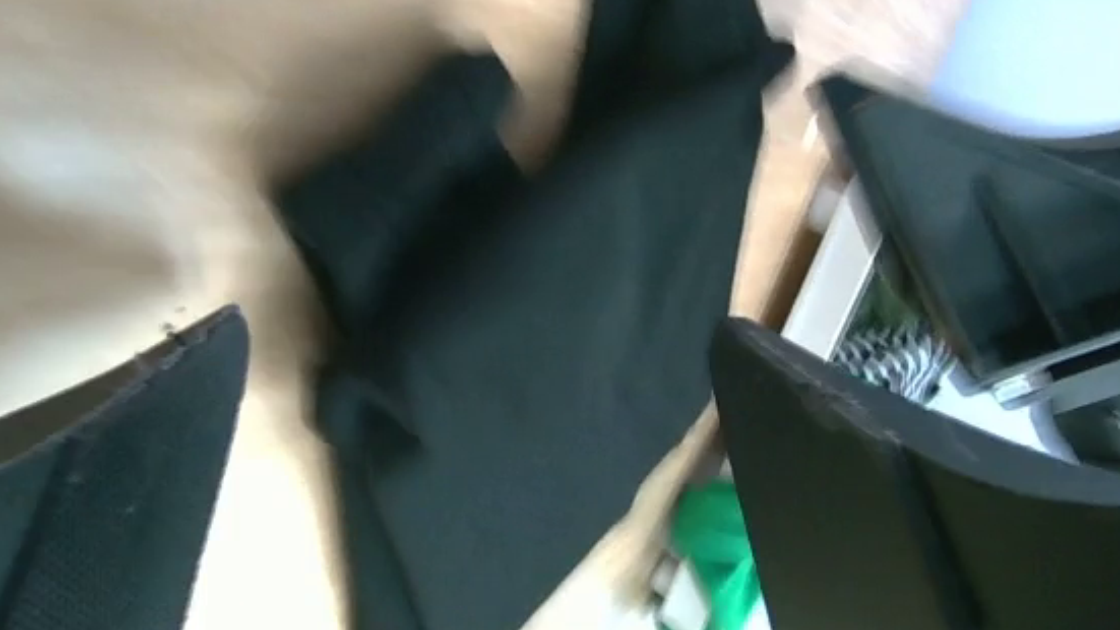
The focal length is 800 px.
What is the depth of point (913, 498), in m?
0.079
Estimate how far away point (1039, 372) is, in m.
0.215
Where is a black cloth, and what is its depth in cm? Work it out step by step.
Location: (515, 368)
Edges: (336, 481), (758, 13)
Span in the image = sqrt((758 - 336)**2 + (481 - 13)**2) = 630 px
Actual span ~ 19.0 cm
Depth = focal length * actual span / span in the image = 800 * 19.0 / 630 = 24.1 cm
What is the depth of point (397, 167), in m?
0.174
